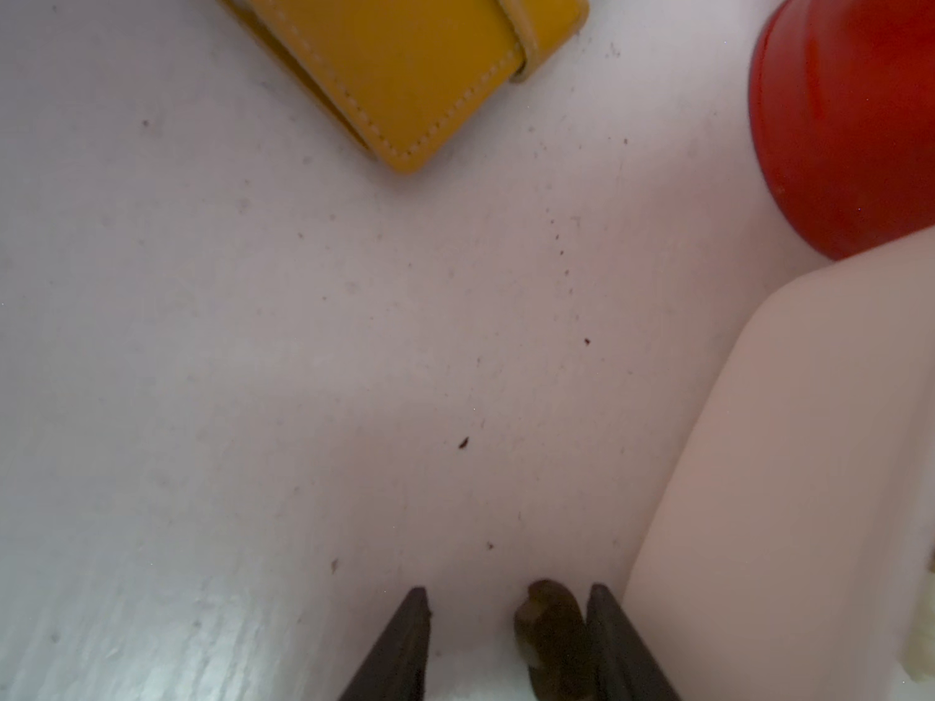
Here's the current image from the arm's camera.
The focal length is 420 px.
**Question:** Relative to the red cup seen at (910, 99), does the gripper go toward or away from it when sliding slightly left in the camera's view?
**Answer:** Away from

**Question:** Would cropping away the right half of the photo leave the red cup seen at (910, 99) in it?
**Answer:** No

